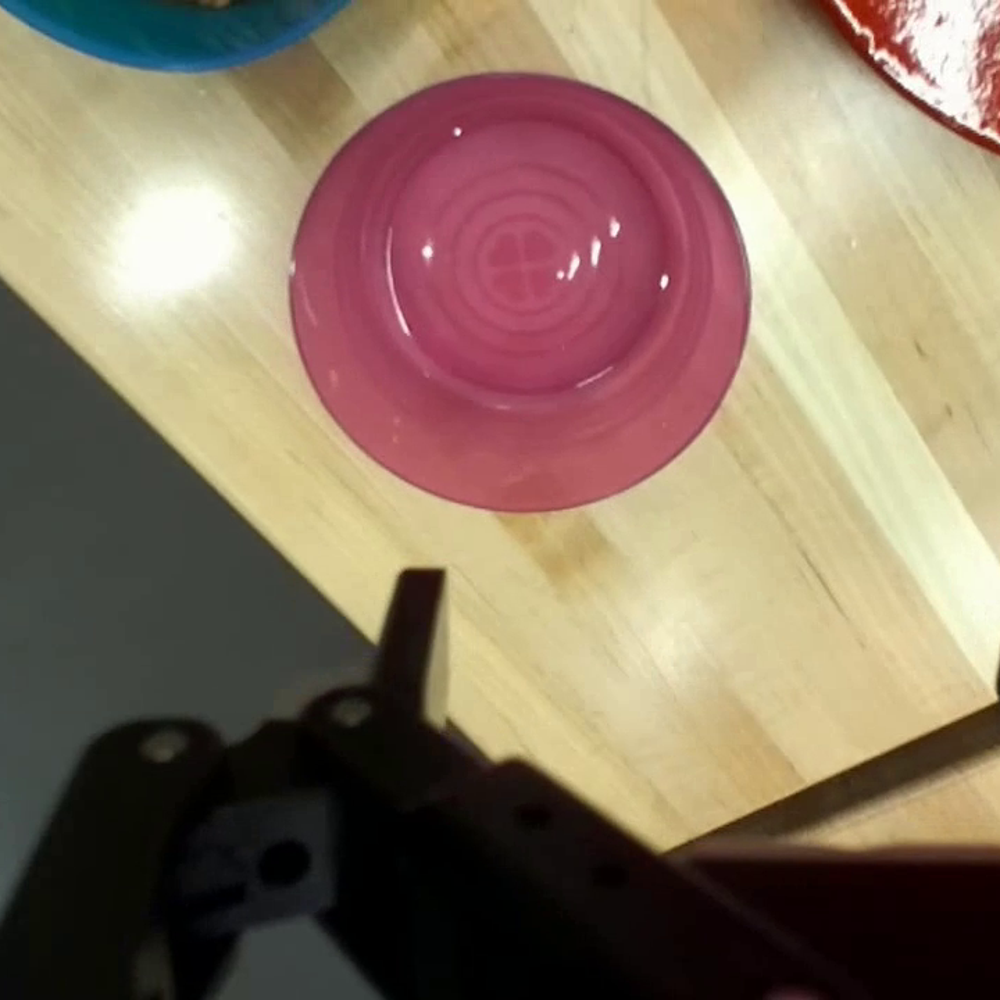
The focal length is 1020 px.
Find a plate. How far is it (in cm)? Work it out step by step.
Position in the image: (518, 282)
Edges: (520, 75), (520, 511)
Span in pixels = 511 − 75 = 436 px
True span ≈ 12.6 cm
Distance from the camera = focal length × true span / span in pixels = 1020 × 12.6 / 436 = 29.5 cm
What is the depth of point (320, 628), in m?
0.37
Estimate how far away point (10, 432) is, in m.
0.33
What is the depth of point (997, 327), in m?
0.30
